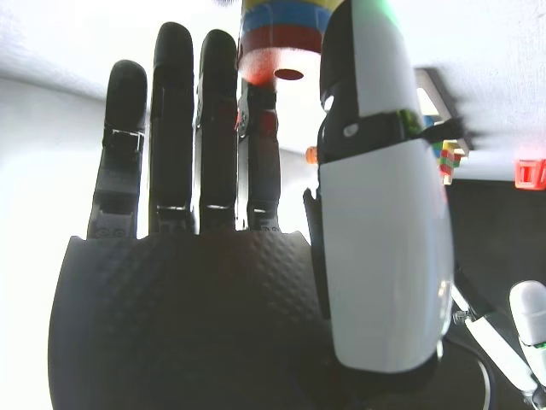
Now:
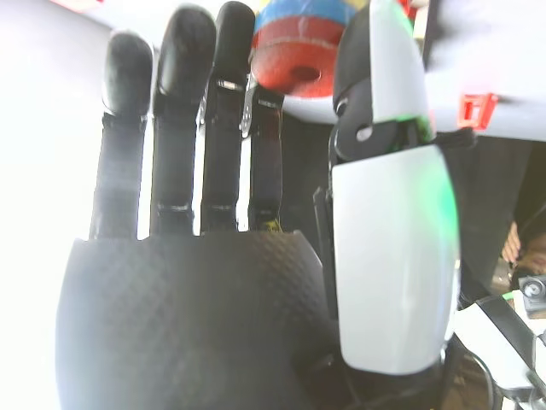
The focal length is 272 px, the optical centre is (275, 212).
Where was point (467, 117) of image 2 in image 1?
[525, 180]
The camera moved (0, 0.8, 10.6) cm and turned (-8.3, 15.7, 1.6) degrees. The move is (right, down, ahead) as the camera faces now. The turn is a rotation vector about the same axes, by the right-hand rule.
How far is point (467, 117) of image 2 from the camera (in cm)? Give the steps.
In image 1: (525, 180)
Lens distortion: too large to triangulate
Estimated depth ≈ 34.8 cm
